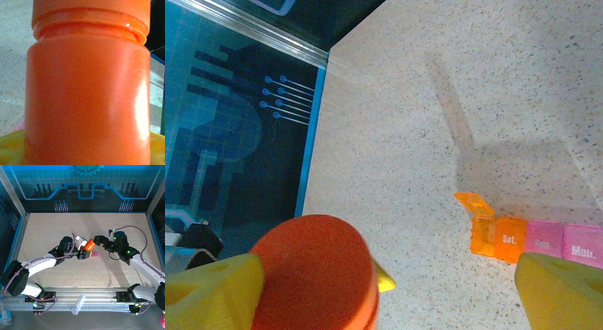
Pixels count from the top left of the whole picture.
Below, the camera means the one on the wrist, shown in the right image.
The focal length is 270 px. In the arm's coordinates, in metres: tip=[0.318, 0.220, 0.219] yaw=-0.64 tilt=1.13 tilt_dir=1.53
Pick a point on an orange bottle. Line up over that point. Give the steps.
Orange bottle: at (315, 271)
Where the gripper would land: (588, 269)
Gap right in the image ≈ -0.018 m
Gap up in the image ≈ -0.001 m
Image right, in the arm's axes = (cos(yaw), sin(yaw)) = (cos(-0.64), sin(-0.64)) = (0.802, -0.597)
Image up, in the arm's axes = (-sin(yaw), cos(yaw)) = (0.597, 0.802)
Move = gap right × image right + gap up × image up = -0.018 × (0.802, -0.597) + (-0.001) × (0.597, 0.802) = (-0.015, 0.010) m
Goal = tip + move = (0.318, 0.220) + (-0.015, 0.010) = (0.303, 0.230) m
Distance to move = √((-0.015)² + 0.010²) = 0.018 m
Already lined up (within 0.02 m)? 0.018 < 0.02, so yes
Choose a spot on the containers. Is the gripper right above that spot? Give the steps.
Containers: at (538, 241)
Where the gripper would land: (588, 269)
Gap right in the image ≈ -0.022 m
Gap up in the image ≈ 0.023 m
Image right, in the arm's axes = (cos(yaw), sin(yaw)) = (cos(-0.64), sin(-0.64)) = (0.802, -0.597)
Image up, in the arm's axes = (-sin(yaw), cos(yaw)) = (0.597, 0.802)
Move = gap right × image right + gap up × image up = -0.022 × (0.802, -0.597) + 0.023 × (0.597, 0.802) = (-0.004, 0.032) m
Goal = tip + move = (0.318, 0.220) + (-0.004, 0.032) = (0.314, 0.252) m
Distance to move = √((-0.004)² + 0.032²) = 0.032 m
Lined up (within 0.02 m)? 0.032 ≥ 0.02, so no
